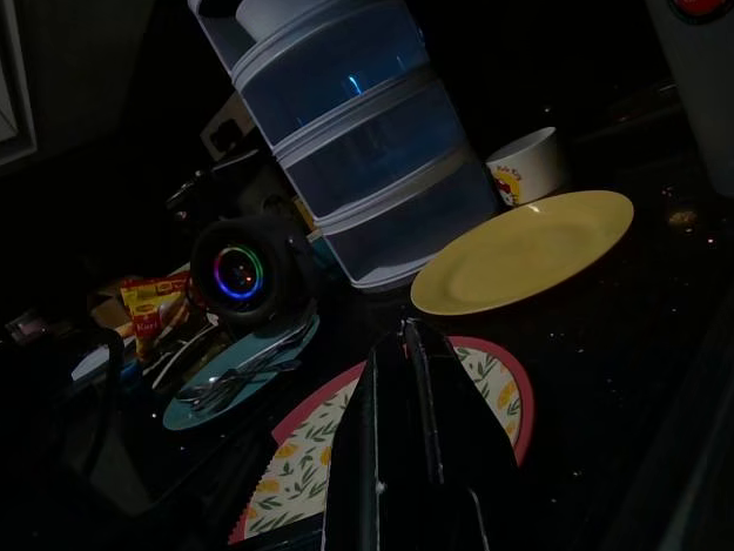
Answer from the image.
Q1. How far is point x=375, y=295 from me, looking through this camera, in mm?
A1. Point x=375, y=295 sits about 586 mm away.

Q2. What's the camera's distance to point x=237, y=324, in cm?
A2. Looks like 63.5 cm.

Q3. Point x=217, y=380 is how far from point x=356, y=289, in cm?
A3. ~20.4 cm

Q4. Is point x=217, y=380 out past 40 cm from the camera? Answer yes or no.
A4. Yes.

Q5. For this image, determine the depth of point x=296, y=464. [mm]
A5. It's roughly 321 mm from the lens.

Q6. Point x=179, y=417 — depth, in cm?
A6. Point x=179, y=417 sits about 51.1 cm away.

